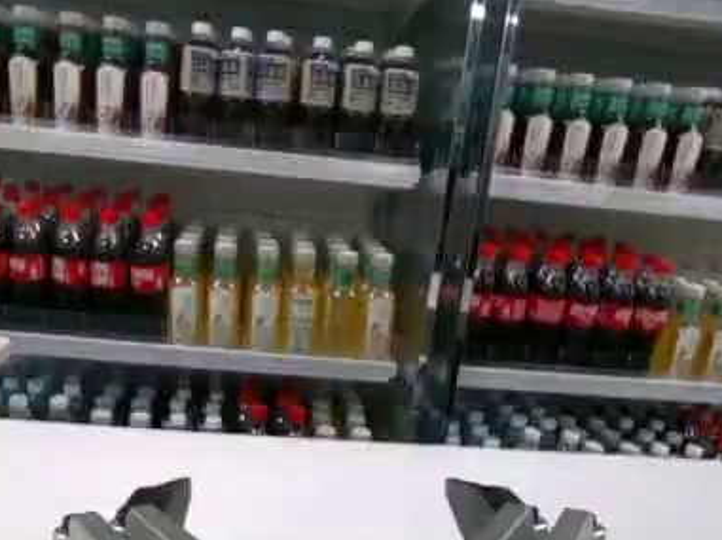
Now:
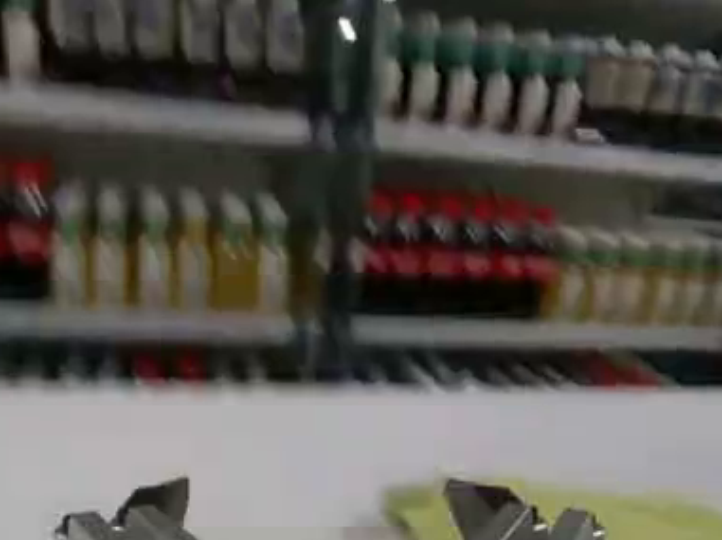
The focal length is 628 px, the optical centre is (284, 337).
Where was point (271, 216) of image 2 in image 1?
[377, 260]
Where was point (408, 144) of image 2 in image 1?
[519, 191]
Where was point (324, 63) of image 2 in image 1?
[437, 114]
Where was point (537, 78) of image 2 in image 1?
[656, 126]
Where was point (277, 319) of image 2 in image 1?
[381, 358]
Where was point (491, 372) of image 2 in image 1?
[596, 423]
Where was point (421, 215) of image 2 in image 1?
[530, 260]
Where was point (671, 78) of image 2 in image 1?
out of view
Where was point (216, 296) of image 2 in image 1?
[322, 333]
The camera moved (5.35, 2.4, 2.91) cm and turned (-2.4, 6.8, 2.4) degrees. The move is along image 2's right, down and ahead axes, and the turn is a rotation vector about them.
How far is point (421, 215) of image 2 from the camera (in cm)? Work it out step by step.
Match in image 1: (530, 260)
Lens distortion: small
Corrected for the turn = (530, 260) rotated by (2.4, -6.8, -2.4) degrees = (445, 228)
Parallax in x = 445 − 421 = 24 px
Pixels from centre = 445 − 284 = 161 px
Depth = (focal length × move right − pixels from centre × move ahead) ÷ parallax = (628 × 5.35 − 161 × 2.91) ÷ 24 = (3359.8 − 468.51) ÷ 24 = 2891.29 ÷ 24 = 120.5 cm
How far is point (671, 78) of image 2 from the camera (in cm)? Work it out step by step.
Match in image 1: out of view, so can't triangulate
Depth by eye ≈ 123.5 cm
